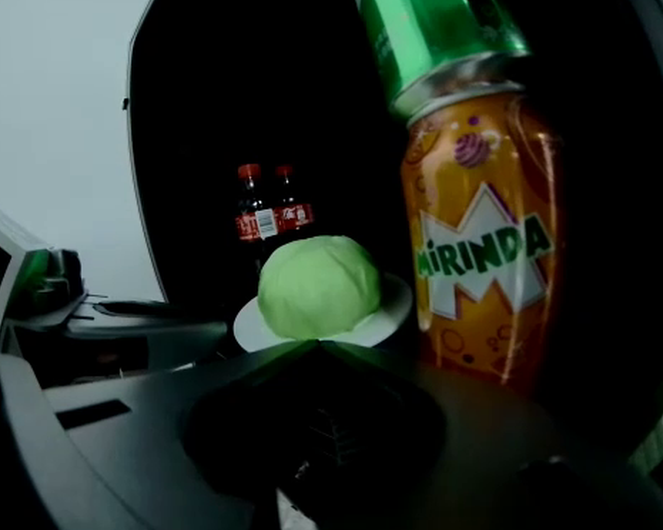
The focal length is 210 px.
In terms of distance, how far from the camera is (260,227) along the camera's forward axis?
238 mm

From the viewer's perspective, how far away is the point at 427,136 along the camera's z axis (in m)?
0.07

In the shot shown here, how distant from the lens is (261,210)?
0.796ft

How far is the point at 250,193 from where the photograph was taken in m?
0.24

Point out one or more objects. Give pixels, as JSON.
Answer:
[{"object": "cabbage", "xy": [318, 285]}, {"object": "plate", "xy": [389, 304]}]

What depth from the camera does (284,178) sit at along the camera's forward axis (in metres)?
0.29
